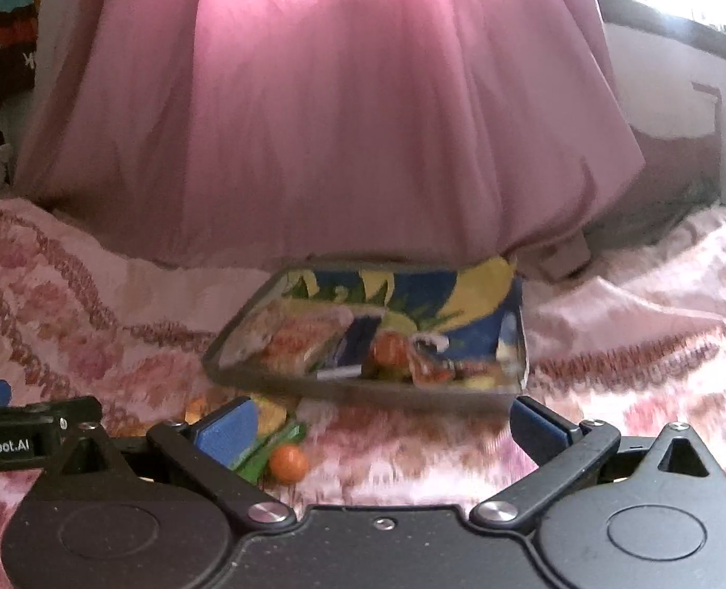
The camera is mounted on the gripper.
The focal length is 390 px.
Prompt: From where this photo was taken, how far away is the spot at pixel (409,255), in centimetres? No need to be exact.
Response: about 68cm

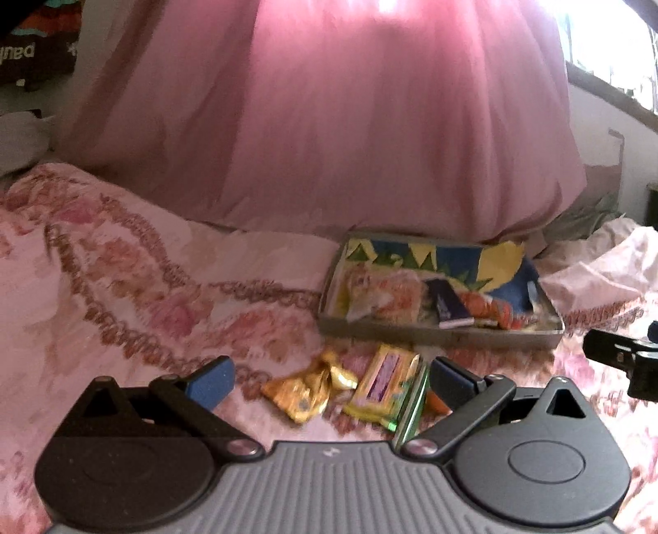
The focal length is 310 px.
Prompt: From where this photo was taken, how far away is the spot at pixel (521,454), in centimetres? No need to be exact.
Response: about 5cm

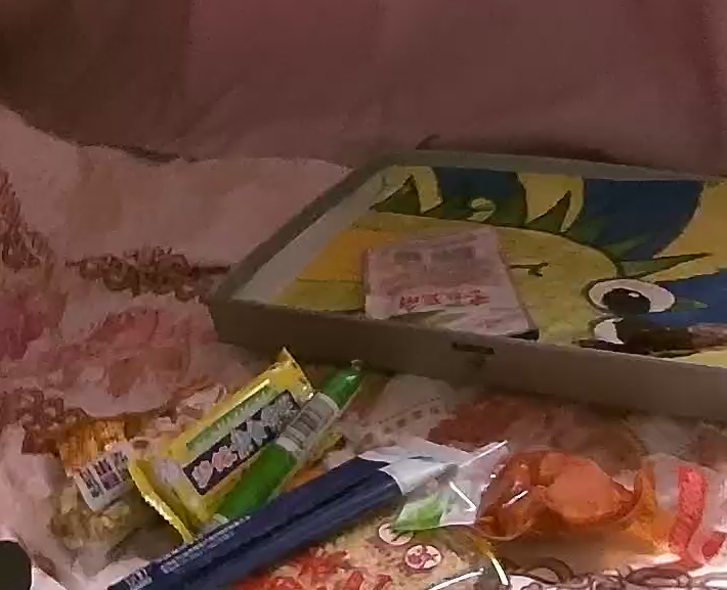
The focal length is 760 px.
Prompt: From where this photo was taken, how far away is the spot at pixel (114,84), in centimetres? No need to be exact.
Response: about 98cm

